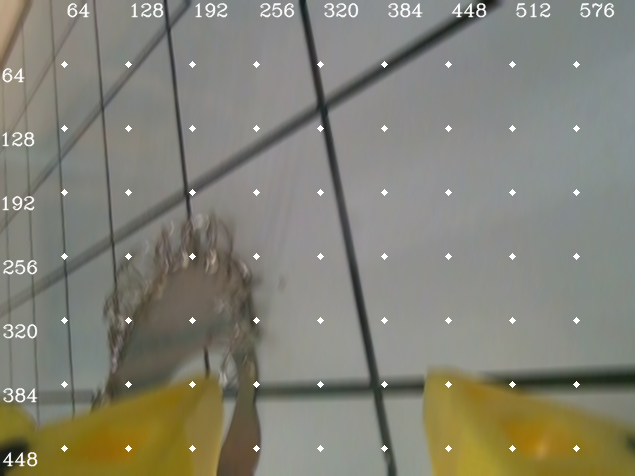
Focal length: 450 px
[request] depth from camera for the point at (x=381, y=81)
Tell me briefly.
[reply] Approximately 5.8 inches.
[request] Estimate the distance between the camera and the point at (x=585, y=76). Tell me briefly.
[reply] That's 4.1 inches.
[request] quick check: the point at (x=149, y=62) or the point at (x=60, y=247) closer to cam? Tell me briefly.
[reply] The point at (x=149, y=62) is the nearer one.
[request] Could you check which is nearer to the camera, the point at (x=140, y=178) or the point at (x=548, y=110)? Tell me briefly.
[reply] The point at (x=548, y=110) is nearer the lens.
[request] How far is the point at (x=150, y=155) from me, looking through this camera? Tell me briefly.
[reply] About 10.3 inches.
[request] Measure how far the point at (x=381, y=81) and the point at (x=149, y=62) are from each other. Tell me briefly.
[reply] The distance is about 7.0 inches.
